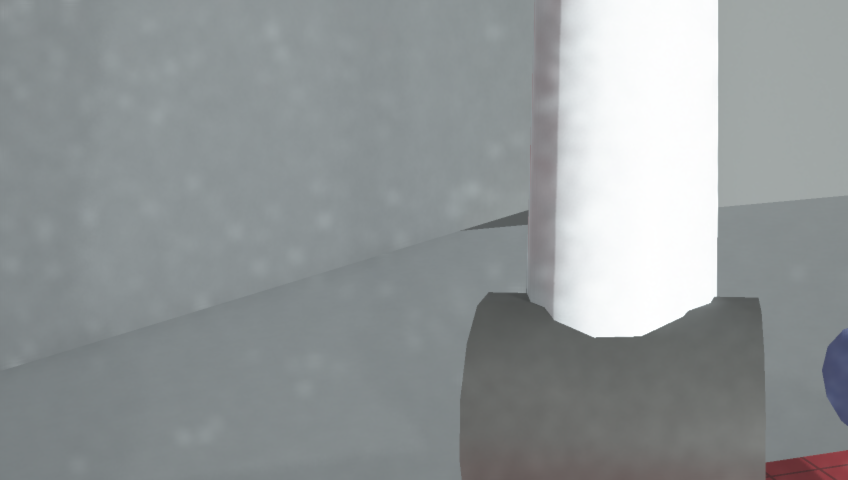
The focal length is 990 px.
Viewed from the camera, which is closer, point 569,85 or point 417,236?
point 569,85

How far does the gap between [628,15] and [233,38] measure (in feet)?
11.554

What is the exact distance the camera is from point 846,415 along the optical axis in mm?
505

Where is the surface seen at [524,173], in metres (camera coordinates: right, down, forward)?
(0.543, -0.359, 5.353)

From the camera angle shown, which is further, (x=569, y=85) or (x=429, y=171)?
(x=429, y=171)

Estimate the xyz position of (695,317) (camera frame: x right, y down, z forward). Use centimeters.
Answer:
(8.1, 2.3, 29.6)

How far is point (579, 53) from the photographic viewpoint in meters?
0.311

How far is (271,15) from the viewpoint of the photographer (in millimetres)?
3815

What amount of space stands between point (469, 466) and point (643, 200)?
0.095 metres

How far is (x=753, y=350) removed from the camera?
28.1cm

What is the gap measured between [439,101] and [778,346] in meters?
2.256

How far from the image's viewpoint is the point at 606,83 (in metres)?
0.305

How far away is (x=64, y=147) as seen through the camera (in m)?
3.163

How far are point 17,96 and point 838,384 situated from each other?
9.678 ft

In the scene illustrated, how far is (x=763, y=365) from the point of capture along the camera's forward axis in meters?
0.278

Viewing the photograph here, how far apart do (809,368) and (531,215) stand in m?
2.619

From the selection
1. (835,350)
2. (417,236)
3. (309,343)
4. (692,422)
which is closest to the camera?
(692,422)

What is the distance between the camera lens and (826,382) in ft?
1.680

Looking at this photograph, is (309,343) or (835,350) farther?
(309,343)

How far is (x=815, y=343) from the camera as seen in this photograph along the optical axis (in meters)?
2.920

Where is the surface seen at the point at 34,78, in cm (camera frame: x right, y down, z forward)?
(-120.3, -49.9, 306.2)

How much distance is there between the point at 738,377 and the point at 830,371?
262 mm

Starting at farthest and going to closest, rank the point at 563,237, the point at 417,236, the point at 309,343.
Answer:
the point at 417,236 > the point at 309,343 > the point at 563,237
